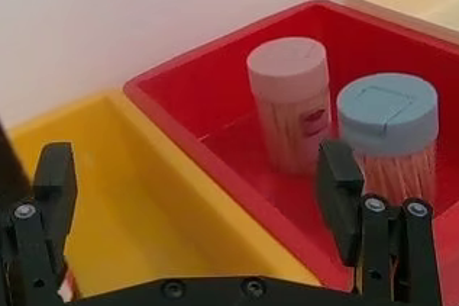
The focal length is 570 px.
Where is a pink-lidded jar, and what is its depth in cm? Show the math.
Pixel: (288, 105)
Edges: (285, 38), (294, 173)
Apparent size = sqrt((294 - 285)^2 + (173 - 38)^2) = 135 px
Physical size ≈ 9.3 cm
Depth = focal length * physical size / apparent size = 570 * 9.3 / 135 = 39.3 cm
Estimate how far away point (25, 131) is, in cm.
39.8
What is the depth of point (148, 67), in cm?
47.8
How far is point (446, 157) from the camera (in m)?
0.377
